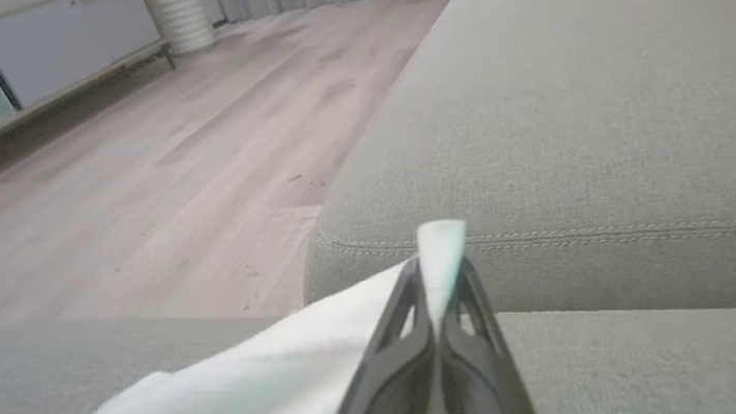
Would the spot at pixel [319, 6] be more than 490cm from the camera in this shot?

Nope.

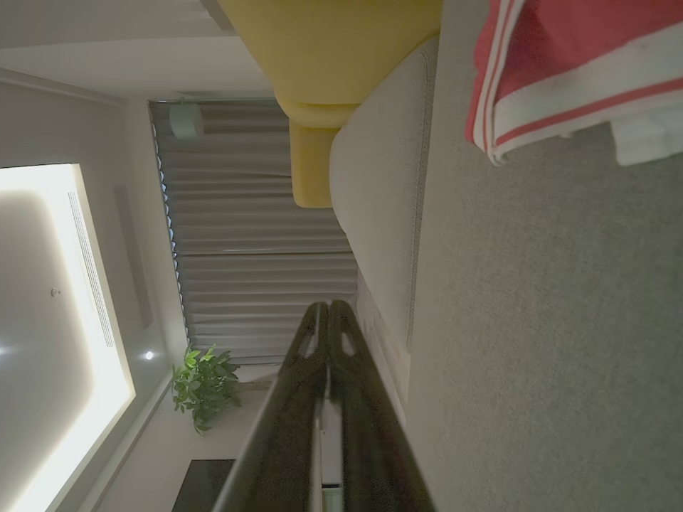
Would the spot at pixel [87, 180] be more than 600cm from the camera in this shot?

Nope.

